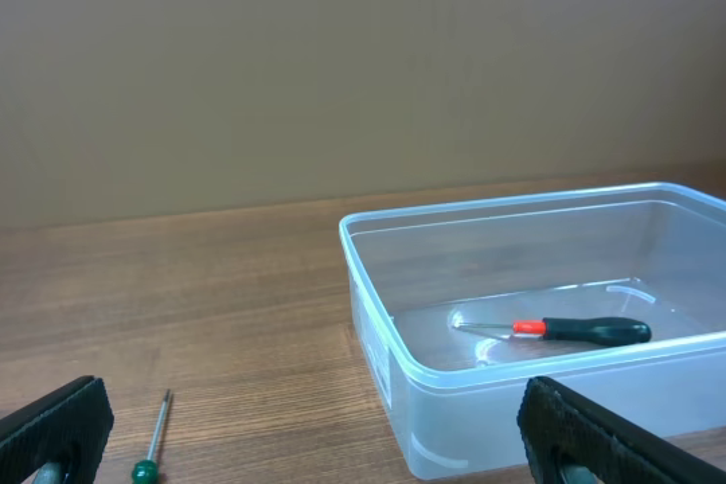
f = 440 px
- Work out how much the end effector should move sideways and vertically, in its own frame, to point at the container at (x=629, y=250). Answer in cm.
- In the end effector's frame, pointing the fingers straight at the container at (x=629, y=250) calls for a shift of 28.4 centimetres right and 10.7 centimetres down.
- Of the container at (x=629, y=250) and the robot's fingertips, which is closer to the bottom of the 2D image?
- The robot's fingertips are closer to the bottom edge than the container at (x=629, y=250).
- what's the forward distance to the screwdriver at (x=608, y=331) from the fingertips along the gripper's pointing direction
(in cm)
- Along where the gripper points, the separation between its tips and the screwdriver at (x=608, y=331) is 20.4 centimetres.
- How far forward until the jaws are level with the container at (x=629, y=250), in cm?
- The remaining forward travel before the fingers are even with the container at (x=629, y=250) is 28.1 centimetres.
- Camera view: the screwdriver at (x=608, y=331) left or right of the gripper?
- Relative to my fingers, the screwdriver at (x=608, y=331) is on my right.
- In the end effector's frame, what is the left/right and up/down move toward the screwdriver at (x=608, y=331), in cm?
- In the gripper frame, pointing the fingers straight at the screwdriver at (x=608, y=331) calls for a shift of 22.7 centimetres right and 13.9 centimetres down.
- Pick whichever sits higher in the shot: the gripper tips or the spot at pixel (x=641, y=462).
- In the shot, the gripper tips appear higher than the spot at pixel (x=641, y=462).
